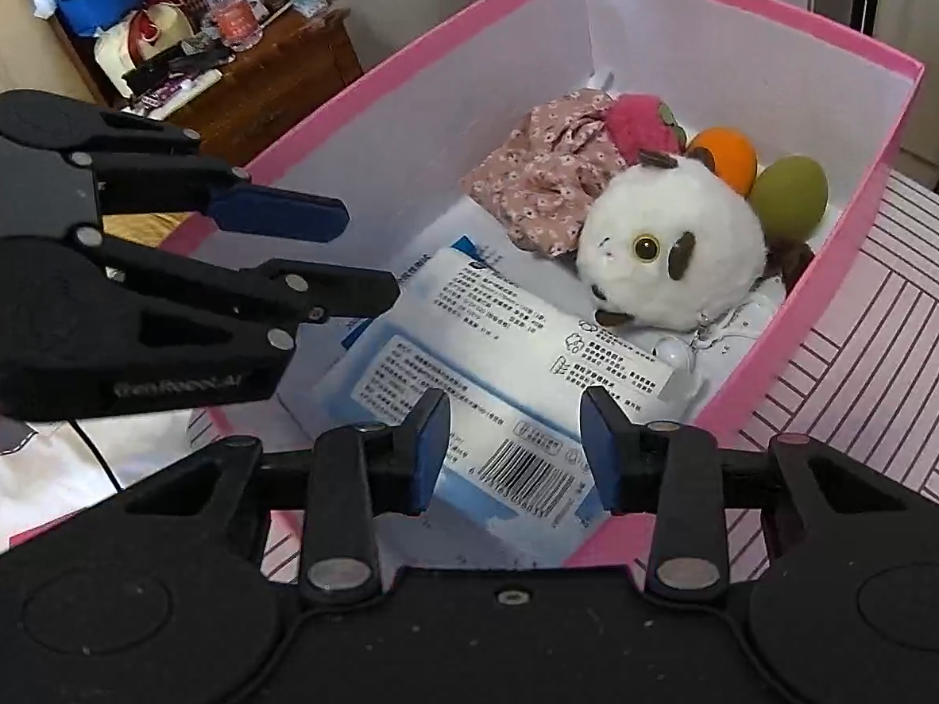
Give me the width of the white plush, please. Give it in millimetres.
About 79mm across.
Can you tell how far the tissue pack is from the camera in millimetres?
It's about 241mm away.
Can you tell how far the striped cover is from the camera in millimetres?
It's about 252mm away.
